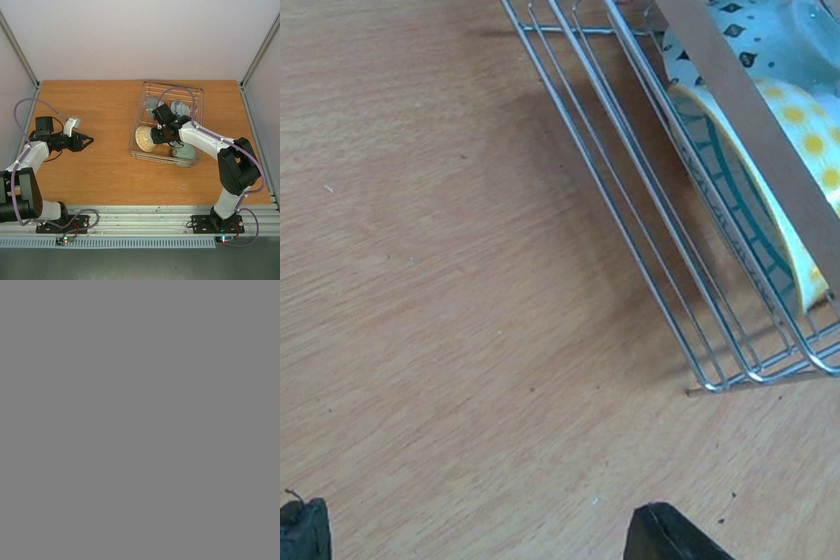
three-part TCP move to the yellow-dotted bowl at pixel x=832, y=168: right by 0.142 meters, up by 0.011 meters, forward by 0.189 meters
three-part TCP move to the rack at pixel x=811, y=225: right by 0.109 meters, up by 0.005 meters, forward by 0.133 meters
